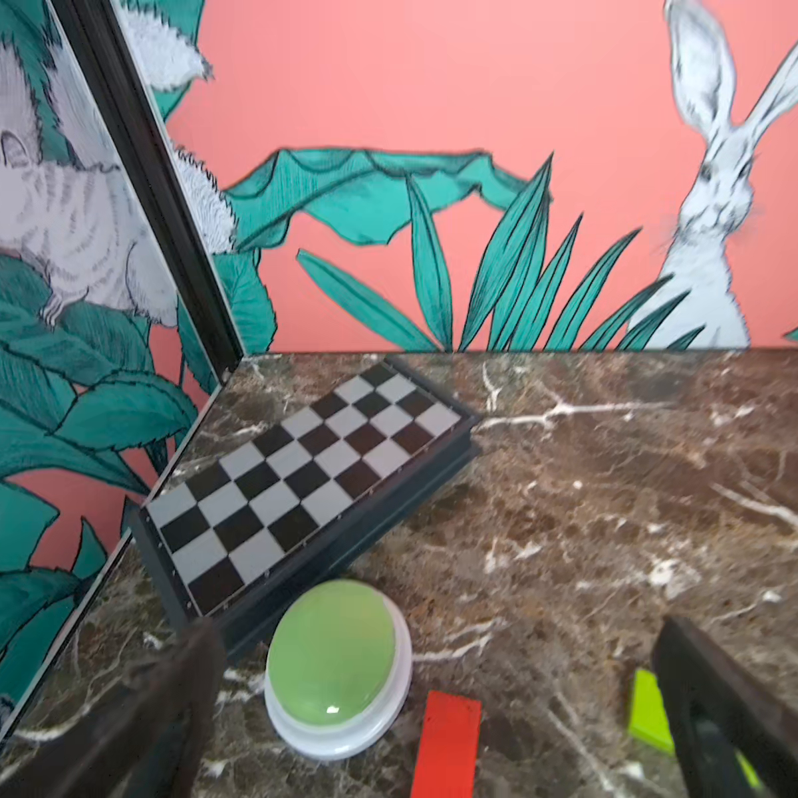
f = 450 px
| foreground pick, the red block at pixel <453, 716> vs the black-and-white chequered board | The red block. |
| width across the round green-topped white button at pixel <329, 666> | 7.2 cm. |
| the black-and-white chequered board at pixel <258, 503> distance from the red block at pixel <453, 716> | 18.3 cm. |
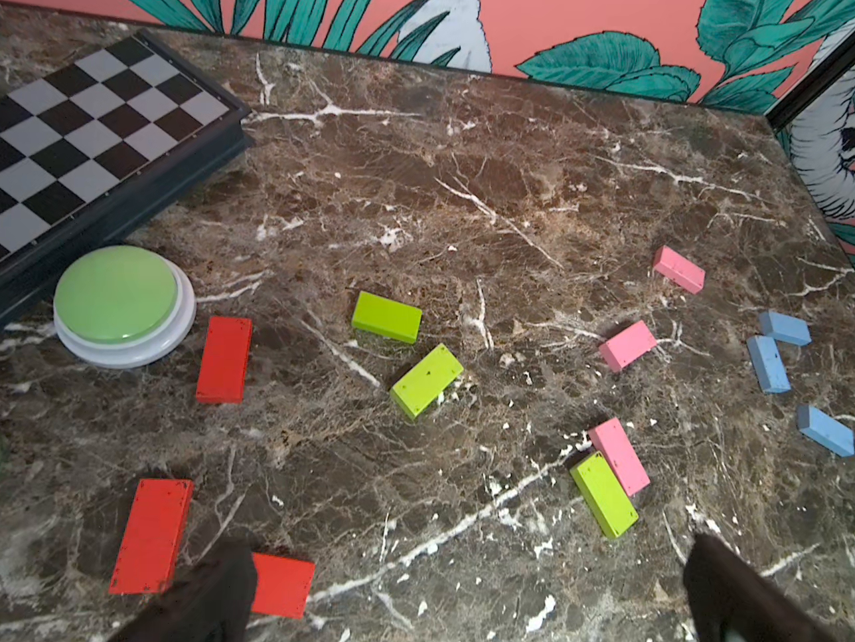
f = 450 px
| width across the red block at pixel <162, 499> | 3.3 cm. |
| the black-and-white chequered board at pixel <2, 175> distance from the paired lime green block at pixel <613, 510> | 52.8 cm. |
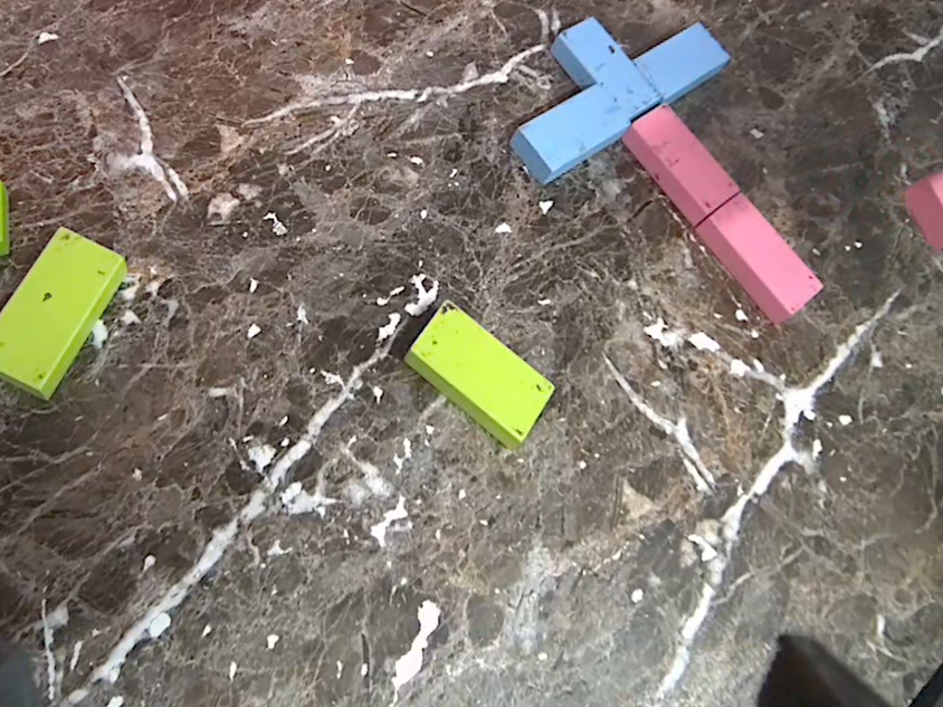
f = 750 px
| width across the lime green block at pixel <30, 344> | 3.4 cm. |
